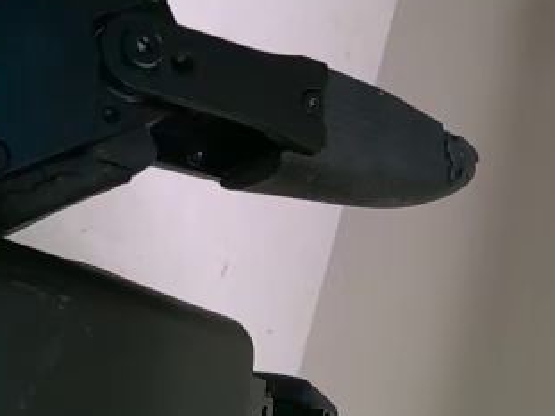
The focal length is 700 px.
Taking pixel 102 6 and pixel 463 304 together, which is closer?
pixel 102 6

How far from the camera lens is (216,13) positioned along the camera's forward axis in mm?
404

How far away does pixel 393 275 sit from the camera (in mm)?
682

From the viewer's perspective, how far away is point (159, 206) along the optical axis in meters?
0.38

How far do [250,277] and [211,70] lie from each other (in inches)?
17.16

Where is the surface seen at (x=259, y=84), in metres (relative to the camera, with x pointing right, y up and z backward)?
(-0.003, 0.017, -0.096)

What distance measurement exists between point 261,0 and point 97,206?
0.657 ft

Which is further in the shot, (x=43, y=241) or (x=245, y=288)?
(x=245, y=288)

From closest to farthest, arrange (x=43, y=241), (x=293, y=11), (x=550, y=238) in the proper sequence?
(x=43, y=241) → (x=293, y=11) → (x=550, y=238)

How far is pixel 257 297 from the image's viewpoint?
54.0cm

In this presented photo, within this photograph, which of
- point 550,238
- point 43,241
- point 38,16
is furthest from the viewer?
point 550,238

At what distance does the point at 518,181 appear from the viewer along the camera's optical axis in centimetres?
68.0

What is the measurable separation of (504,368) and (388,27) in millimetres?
347

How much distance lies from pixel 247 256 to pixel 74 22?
429mm

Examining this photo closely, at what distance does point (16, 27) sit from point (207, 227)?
0.36 m

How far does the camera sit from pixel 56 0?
8.3cm

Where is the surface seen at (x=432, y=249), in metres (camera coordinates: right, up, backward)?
(0.143, -0.037, -0.681)

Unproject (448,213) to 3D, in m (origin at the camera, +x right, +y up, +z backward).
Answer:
(0.159, -0.004, -0.686)

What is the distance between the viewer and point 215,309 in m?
0.48

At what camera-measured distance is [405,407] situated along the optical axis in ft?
2.15

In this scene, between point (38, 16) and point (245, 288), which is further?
point (245, 288)

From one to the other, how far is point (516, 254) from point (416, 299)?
9.7cm

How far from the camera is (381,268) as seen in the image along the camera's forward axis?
2.249 feet
